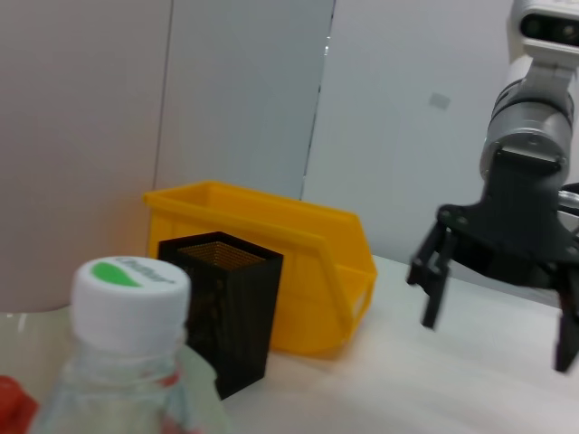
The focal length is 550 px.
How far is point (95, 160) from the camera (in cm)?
52.7
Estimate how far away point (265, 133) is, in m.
0.82
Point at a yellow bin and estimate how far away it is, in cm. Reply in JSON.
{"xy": [272, 245], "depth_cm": 49.3}
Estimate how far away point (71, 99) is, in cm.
48.4
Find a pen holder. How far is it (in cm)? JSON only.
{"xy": [222, 308], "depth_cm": 39.5}
